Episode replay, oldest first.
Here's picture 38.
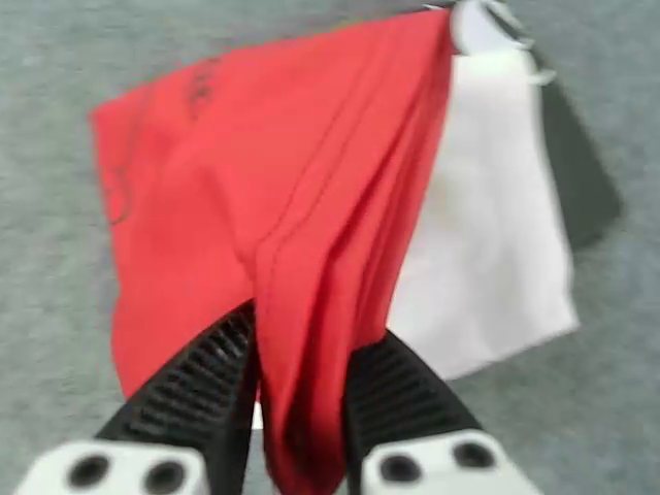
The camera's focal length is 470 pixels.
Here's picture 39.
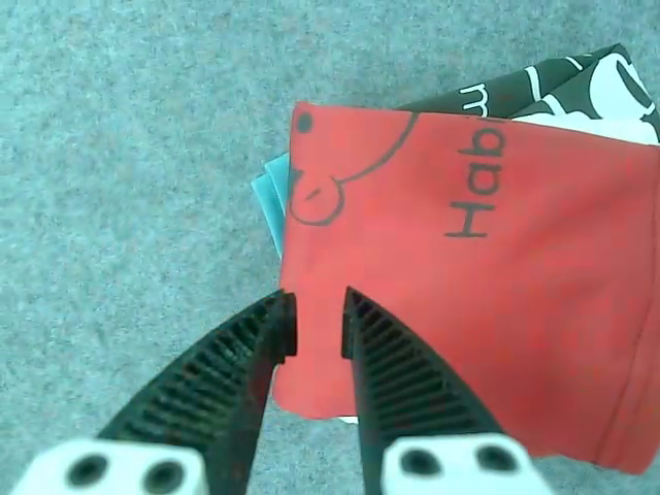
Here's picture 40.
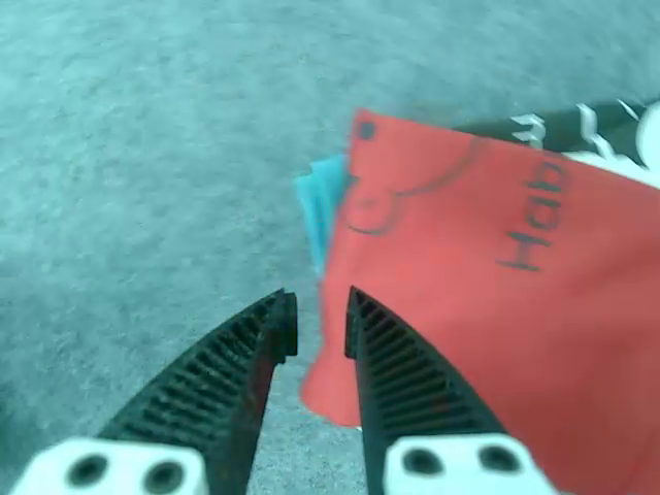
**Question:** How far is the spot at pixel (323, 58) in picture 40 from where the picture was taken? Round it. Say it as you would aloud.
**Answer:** twenty-six centimetres

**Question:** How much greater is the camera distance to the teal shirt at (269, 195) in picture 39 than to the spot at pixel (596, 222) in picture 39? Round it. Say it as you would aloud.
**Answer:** five centimetres

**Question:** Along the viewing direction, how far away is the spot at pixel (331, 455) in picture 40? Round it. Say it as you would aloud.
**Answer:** twenty-seven centimetres

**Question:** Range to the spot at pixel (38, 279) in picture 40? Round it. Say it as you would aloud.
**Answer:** twenty-six centimetres

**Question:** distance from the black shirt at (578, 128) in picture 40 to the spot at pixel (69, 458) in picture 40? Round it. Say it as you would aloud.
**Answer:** twenty-six centimetres

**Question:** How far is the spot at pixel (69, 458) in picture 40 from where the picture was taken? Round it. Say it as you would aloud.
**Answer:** seven centimetres

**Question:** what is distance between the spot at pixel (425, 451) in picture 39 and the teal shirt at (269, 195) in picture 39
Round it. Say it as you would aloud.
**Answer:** nineteen centimetres

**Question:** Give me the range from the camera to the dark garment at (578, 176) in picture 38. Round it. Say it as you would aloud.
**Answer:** twenty-five centimetres

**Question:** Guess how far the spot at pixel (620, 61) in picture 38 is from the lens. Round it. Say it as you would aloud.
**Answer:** twenty-five centimetres

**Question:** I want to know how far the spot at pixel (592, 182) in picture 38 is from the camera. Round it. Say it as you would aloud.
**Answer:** twenty-five centimetres

